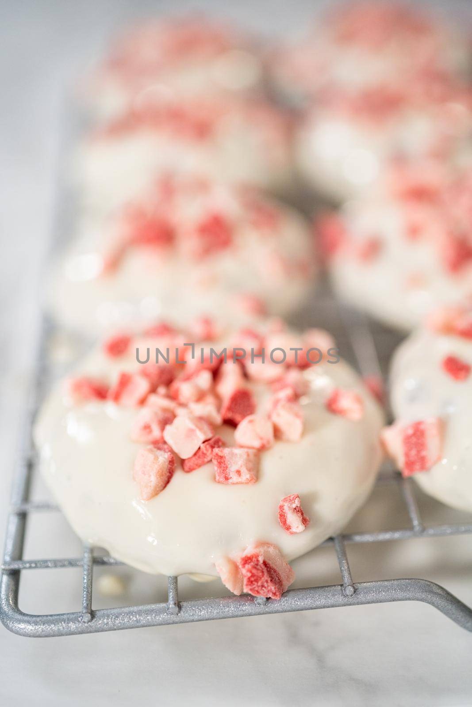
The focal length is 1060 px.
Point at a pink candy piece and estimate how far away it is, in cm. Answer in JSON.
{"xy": [414, 445], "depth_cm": 20.7}
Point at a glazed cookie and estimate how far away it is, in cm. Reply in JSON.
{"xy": [210, 449], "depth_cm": 19.6}
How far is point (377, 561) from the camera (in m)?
0.21
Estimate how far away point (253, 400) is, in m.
0.21
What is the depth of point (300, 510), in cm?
19.2
